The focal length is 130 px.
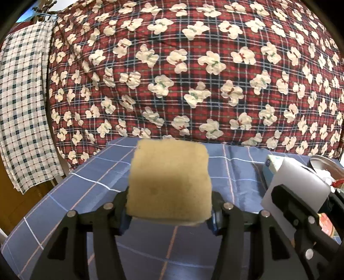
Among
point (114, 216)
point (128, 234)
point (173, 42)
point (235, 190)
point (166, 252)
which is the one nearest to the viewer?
point (114, 216)

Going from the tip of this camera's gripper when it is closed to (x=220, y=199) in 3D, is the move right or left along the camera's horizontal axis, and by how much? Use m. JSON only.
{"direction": "right", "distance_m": 0.038}

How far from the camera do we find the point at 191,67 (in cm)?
31.3

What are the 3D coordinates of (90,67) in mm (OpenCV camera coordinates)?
(-301, -310, 373)

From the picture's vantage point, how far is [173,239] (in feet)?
0.483

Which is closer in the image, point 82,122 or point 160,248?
point 160,248

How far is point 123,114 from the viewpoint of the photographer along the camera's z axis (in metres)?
0.467

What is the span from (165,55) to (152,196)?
0.379 meters

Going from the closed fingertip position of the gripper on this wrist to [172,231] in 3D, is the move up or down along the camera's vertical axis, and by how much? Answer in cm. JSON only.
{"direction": "down", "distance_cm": 8.5}

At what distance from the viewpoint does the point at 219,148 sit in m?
0.387

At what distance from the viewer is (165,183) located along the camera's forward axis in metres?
0.085

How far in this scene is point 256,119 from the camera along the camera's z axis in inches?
13.43

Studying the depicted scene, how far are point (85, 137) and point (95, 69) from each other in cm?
32.9

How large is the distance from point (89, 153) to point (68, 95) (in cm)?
31.5

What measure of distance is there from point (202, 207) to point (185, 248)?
110mm

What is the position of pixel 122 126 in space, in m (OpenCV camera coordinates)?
(-0.180, -0.082, 0.492)

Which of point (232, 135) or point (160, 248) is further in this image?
point (232, 135)

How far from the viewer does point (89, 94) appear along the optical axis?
18.42 inches

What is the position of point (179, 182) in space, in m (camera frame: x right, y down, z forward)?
(0.008, 0.023, 0.085)

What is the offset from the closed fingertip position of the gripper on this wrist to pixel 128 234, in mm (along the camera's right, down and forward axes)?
(-56, 88, 20)

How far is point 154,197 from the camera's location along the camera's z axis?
80mm

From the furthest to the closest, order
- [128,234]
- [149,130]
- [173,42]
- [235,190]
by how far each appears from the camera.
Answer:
[149,130] → [173,42] → [235,190] → [128,234]

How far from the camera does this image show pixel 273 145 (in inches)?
14.63

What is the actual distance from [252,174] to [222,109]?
7.95 inches

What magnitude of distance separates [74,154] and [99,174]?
468mm

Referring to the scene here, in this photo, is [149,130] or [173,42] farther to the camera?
[149,130]

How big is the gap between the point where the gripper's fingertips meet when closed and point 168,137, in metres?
0.346
